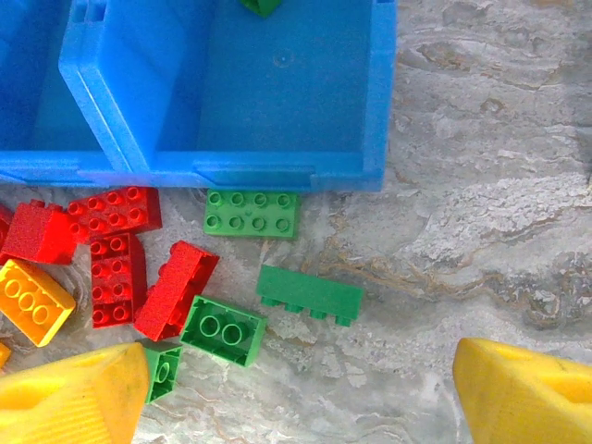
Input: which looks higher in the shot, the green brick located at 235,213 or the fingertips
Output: The green brick located at 235,213 is higher in the shot.
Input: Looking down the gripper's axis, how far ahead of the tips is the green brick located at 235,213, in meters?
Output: About 0.156 m along the axis.
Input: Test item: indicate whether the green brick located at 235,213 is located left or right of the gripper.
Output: Left, as far as I can tell.
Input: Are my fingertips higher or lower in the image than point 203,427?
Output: In the image, the fingertips appear higher than point 203,427.
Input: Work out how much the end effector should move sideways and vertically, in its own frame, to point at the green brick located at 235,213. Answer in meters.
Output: Move 0.042 m left and 0.027 m down.
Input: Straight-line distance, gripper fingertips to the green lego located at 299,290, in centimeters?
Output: 12.5 cm from the fingertips.
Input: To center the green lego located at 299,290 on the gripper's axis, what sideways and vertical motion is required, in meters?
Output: Shift 0.001 m right and 0.058 m down.
